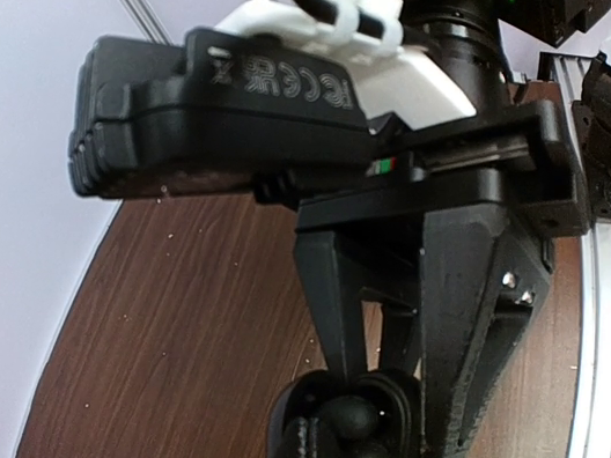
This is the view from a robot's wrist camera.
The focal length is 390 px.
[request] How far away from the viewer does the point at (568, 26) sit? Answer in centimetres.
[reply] 12.8
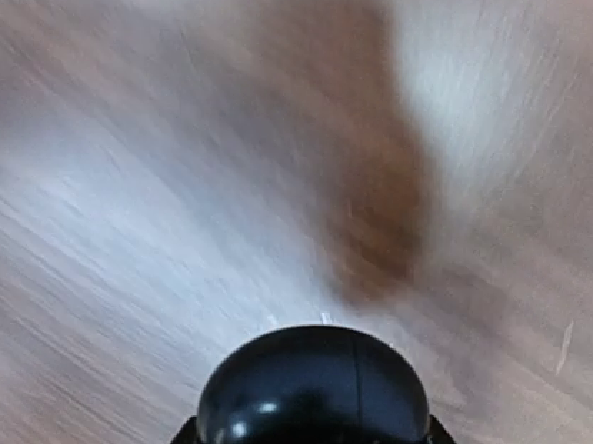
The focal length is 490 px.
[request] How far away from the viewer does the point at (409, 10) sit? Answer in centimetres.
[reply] 11.8
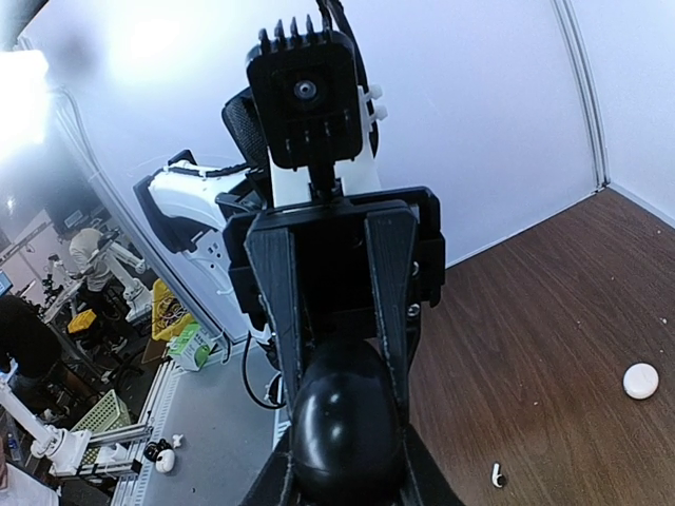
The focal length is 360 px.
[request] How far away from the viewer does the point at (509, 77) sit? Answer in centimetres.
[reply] 59.2
